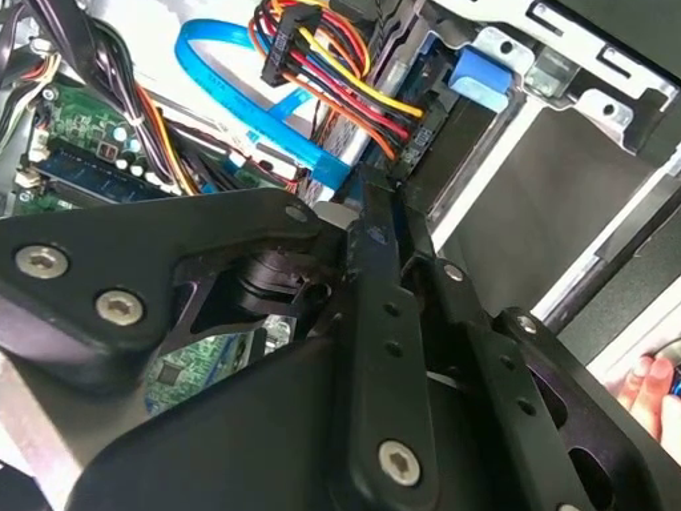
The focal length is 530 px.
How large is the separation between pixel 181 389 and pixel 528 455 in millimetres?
384

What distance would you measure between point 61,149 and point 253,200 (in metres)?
0.25

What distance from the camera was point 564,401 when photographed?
0.345 ft

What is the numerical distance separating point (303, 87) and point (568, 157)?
131mm

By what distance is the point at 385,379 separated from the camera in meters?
0.07

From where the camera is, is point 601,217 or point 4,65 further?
point 4,65

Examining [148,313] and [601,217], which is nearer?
[148,313]

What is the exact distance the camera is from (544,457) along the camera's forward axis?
74mm

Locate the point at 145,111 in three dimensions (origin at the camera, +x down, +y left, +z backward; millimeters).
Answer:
(-66, 89, -240)

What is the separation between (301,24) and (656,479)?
136 mm

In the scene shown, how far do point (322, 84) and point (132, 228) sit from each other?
0.09 meters

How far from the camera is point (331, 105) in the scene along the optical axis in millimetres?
158

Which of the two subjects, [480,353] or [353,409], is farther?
[480,353]

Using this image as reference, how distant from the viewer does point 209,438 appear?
0.06m

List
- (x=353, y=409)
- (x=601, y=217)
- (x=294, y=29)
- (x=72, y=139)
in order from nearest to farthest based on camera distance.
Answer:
(x=353, y=409), (x=294, y=29), (x=601, y=217), (x=72, y=139)

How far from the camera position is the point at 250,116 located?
0.516ft

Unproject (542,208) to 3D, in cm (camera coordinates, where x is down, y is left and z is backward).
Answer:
(-2.1, -8.9, -23.2)

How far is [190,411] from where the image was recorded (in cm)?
6.6

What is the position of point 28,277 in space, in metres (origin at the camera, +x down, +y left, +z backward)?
(0.003, 0.039, -0.066)

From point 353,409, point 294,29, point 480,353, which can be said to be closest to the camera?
point 353,409

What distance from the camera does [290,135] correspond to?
15.8cm

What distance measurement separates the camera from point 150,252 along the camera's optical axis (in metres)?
0.08

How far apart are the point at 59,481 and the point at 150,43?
28.2cm
